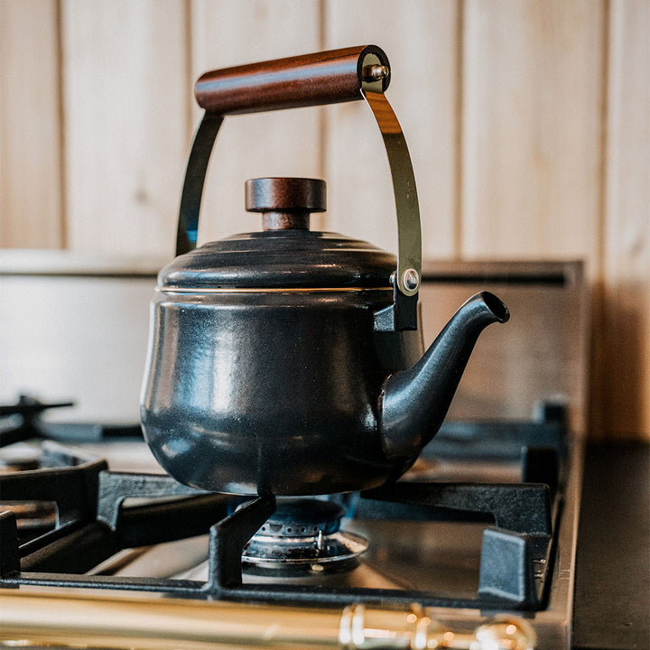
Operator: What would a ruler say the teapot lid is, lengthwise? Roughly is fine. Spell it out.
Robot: twelve centimetres
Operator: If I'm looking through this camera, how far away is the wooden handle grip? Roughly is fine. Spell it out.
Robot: sixty-nine centimetres
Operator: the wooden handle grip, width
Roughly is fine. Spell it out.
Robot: three centimetres
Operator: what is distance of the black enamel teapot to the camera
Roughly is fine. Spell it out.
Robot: sixty-four centimetres
